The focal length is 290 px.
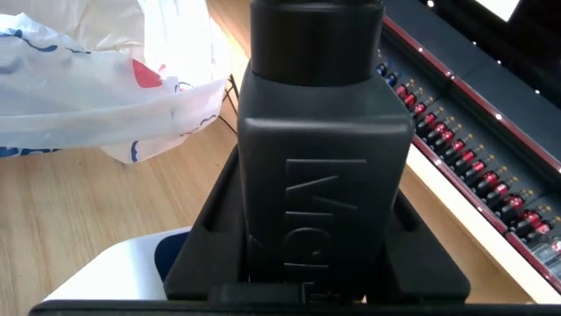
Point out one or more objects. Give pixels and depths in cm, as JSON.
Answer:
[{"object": "shopping bag", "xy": [104, 88], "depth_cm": 13.8}, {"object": "scanner", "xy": [115, 272], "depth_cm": 9.5}]

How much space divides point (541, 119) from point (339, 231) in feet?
6.69

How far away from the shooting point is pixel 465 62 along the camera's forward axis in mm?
1729

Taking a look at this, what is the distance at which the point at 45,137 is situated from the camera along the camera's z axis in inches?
5.07

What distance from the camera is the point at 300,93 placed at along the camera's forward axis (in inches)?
2.50

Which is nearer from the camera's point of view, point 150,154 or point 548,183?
point 150,154

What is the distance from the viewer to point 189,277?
68 mm

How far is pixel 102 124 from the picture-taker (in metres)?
0.15

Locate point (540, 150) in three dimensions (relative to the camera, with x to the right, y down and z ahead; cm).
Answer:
(133.2, -4.2, 145.6)

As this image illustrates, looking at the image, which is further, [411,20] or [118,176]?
[411,20]

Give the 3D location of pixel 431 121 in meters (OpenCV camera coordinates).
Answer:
(0.910, -0.221, 1.708)

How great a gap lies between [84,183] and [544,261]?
6.407ft

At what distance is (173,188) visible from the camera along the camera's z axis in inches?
9.54

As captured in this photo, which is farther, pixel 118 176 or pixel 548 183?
pixel 548 183

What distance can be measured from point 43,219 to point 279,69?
15.4cm

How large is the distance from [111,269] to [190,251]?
0.04m

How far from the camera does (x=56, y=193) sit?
0.16m

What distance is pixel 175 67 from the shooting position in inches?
10.18
